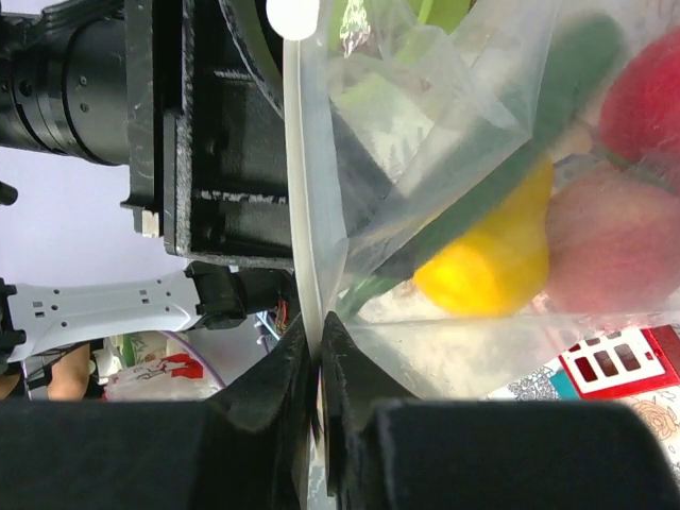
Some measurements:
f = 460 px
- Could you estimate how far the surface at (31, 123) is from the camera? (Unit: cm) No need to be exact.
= 18
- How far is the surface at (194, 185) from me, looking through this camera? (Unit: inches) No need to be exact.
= 6
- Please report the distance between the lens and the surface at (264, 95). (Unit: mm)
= 152
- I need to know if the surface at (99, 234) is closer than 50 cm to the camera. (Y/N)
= N
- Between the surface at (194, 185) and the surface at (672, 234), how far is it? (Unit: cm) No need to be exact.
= 26
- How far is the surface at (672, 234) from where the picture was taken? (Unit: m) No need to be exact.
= 0.26
